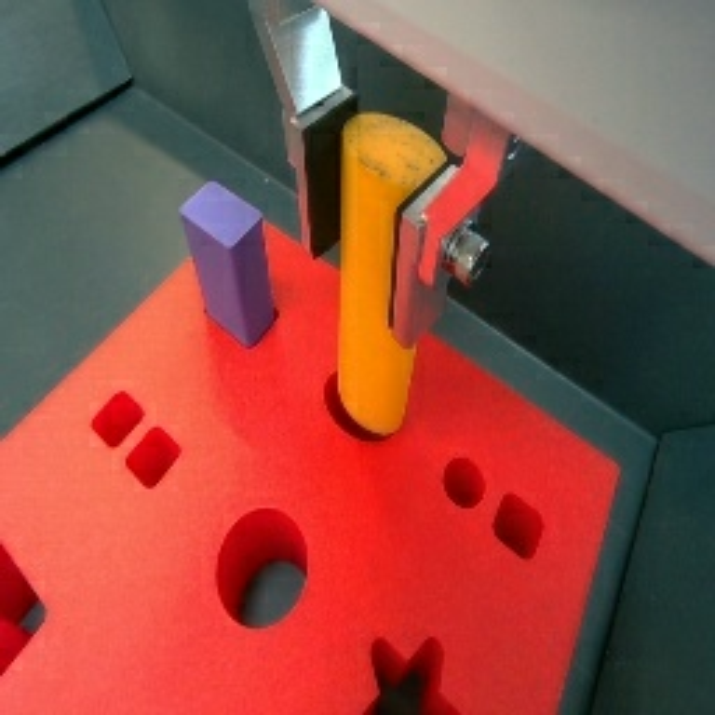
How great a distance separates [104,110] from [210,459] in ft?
1.13

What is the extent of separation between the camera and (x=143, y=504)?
181 mm

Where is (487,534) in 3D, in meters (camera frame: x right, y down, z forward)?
(0.057, 0.055, 0.178)

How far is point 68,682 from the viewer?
150 millimetres

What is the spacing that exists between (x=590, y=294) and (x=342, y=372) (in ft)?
0.53

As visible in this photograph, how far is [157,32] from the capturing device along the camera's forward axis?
378 millimetres

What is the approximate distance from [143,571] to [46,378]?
0.512 feet

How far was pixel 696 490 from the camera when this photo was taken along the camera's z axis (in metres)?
0.22

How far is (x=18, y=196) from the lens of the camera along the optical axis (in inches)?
13.62

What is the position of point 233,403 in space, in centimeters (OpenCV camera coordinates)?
(-5.4, 1.6, 20.4)

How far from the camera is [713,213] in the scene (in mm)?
60

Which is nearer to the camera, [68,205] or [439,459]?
[439,459]

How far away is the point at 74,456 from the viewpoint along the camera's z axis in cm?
19.0

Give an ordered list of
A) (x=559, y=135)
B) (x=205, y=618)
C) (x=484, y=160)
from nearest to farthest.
(x=559, y=135) → (x=484, y=160) → (x=205, y=618)

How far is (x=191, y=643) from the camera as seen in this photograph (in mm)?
157

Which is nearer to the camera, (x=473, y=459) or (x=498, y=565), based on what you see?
(x=498, y=565)

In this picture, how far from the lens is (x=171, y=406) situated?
20.2 centimetres

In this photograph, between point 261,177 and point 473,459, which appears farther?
point 261,177

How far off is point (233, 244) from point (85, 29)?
0.35 meters

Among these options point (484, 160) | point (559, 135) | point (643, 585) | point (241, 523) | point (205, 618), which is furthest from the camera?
point (643, 585)

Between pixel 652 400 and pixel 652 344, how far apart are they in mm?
27

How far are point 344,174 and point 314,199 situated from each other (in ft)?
0.04

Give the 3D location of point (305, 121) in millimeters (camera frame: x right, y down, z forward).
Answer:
(-13, -52, 127)
